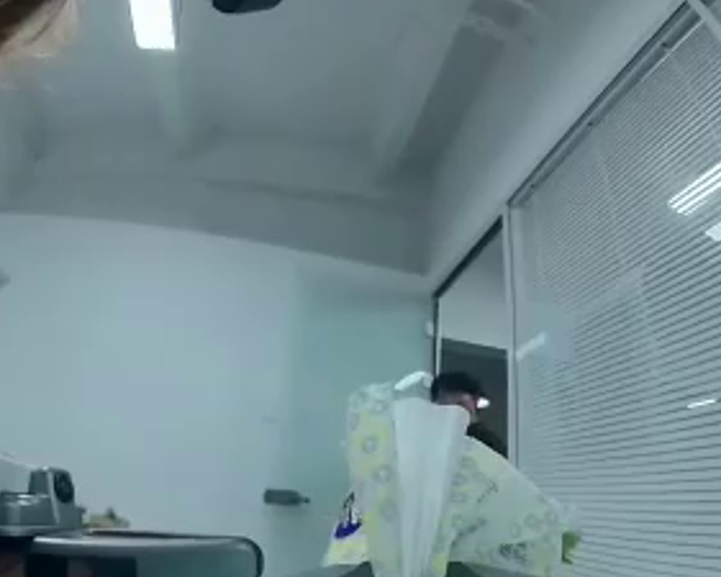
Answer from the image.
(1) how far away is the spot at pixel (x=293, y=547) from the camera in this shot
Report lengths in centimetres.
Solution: 175 cm, roughly.
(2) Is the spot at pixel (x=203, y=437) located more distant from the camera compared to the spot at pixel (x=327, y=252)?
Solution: no
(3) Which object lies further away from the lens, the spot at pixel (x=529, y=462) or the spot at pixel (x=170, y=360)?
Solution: The spot at pixel (x=170, y=360), by depth.
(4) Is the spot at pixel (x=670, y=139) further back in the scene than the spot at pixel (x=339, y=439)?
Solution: no
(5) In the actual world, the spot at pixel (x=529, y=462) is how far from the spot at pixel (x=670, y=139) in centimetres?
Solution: Roughly 111 cm.
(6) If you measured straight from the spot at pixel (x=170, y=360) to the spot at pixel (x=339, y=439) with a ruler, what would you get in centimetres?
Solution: Around 104 cm, point to point.
